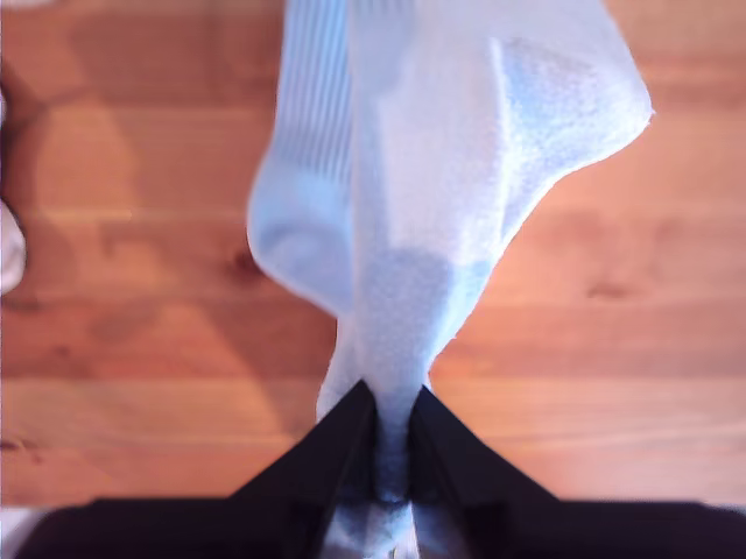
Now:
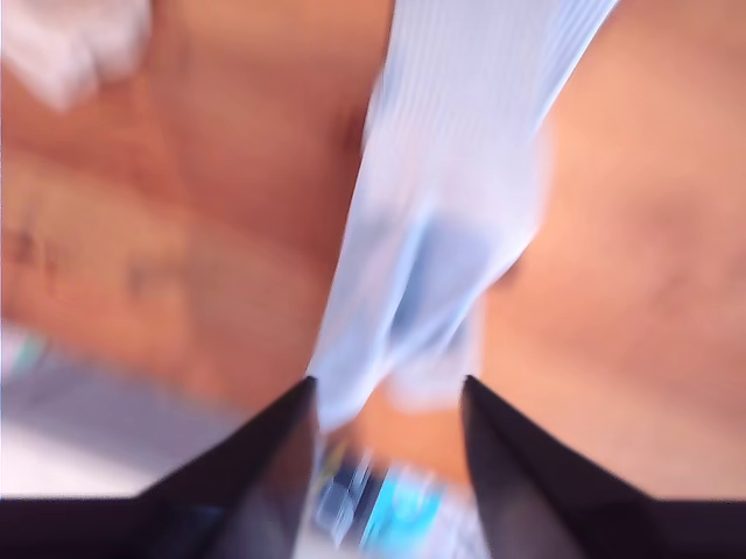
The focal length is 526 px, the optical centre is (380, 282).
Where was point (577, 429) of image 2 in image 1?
[562, 416]
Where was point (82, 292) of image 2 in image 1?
[62, 450]
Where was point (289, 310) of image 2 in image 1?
[249, 404]
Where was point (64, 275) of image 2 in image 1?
[40, 441]
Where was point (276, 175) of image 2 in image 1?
[181, 293]
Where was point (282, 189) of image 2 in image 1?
[192, 303]
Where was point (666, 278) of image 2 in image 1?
[601, 254]
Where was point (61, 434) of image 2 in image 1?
out of view
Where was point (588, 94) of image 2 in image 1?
hidden
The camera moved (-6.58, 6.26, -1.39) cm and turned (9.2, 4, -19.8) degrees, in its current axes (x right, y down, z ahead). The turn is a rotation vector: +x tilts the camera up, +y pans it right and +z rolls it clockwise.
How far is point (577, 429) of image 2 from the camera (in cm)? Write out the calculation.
Match in image 1: (562, 416)
Lens distortion: small
Corrected for the turn = (562, 416) rotated by (-9.2, -4, 19.8) degrees = (460, 557)
Shift in y = 557 - 429 = 128 px
Pixels from centre = 557 - 282 = 275 px
Depth = (focal length · move down - pixels from centre · move ahead) / shift = (526 · 6.26 - 275 · (-1.39)) / 128 = (3292.76 - (-382.25)) / 128 = 3675.01 / 128 = 28.7 cm
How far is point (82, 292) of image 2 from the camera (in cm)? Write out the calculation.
Match in image 1: (62, 450)
Lens distortion: small
Corrected for the turn = (62, 450) rotated by (-9.2, -4, 19.8) degrees = (-66, 418)
Shift in x = -66 - 82 = -148 px
Pixels from centre = -66 - 380 = -446 px
Depth = (focal length · move right - pixels from centre · move ahead) / shift = (526 · (-6.58) - (-446) · (-1.39)) / (-148) = (-3461.08 - 619.94) / (-148) = -4081.02 / (-148) = 27.6 cm
